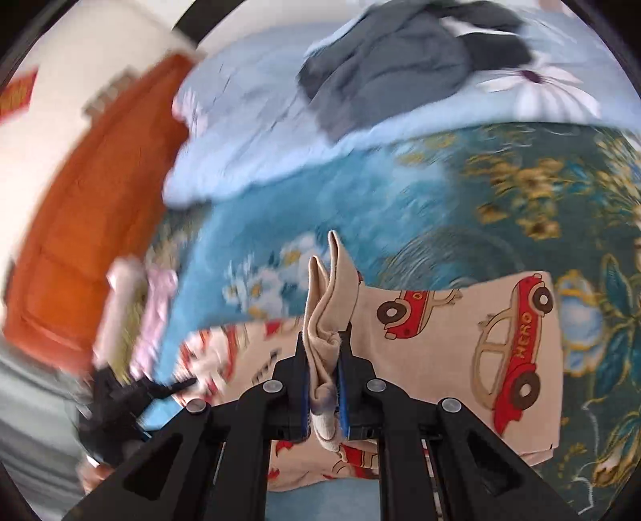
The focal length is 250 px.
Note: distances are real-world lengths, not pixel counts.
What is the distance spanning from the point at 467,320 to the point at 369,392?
0.12 m

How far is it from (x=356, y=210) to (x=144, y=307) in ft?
1.78

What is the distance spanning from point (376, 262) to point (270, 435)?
21.9 cm

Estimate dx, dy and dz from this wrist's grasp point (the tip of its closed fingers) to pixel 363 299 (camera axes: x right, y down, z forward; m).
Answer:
(0.034, -0.016, 0.060)

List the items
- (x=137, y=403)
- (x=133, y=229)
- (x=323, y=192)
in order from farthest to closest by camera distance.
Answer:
1. (x=133, y=229)
2. (x=323, y=192)
3. (x=137, y=403)

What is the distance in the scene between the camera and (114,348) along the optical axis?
1.374 ft

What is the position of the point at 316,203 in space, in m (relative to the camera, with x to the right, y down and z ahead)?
(-0.004, -0.107, 0.362)

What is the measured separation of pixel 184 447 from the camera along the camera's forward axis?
0.153 feet

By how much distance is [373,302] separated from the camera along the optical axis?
18.6cm

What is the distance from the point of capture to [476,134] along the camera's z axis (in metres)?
0.23

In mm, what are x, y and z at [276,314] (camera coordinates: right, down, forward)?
(-57, 55, 322)

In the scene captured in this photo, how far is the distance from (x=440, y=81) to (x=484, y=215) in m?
0.19

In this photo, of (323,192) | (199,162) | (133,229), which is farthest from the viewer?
(133,229)

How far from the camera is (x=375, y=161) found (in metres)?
0.32

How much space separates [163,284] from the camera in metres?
0.54

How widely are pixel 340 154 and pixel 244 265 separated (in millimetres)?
248

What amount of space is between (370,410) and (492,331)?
0.12m

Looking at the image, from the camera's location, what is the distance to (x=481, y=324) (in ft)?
0.46

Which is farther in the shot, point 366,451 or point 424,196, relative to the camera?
point 424,196

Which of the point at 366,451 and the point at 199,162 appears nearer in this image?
the point at 366,451

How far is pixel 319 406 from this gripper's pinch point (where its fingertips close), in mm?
45

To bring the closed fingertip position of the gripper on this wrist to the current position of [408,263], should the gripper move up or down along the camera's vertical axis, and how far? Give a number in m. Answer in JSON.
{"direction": "up", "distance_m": 0.046}

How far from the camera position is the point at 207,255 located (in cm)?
52.5

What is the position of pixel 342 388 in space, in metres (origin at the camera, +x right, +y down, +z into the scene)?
(0.008, 0.041, 0.080)

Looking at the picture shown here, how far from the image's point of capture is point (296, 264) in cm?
33.5

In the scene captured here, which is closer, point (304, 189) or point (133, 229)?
point (304, 189)

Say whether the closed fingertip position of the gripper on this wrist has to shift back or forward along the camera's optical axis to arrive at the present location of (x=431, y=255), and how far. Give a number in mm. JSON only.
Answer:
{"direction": "forward", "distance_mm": 93}
